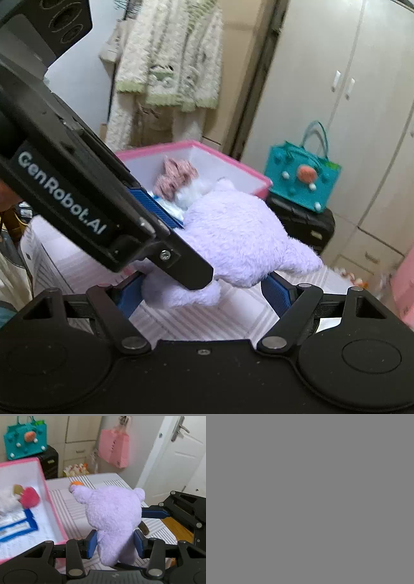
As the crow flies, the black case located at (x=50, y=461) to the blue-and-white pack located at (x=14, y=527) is 73.8 centimetres.
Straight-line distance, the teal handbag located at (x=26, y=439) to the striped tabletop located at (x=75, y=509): 63.4 centimetres.
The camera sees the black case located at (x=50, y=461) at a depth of 90.7 centimetres.
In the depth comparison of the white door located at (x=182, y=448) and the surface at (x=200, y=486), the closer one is the white door located at (x=182, y=448).
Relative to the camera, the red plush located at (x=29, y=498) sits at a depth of 33.5 centimetres.
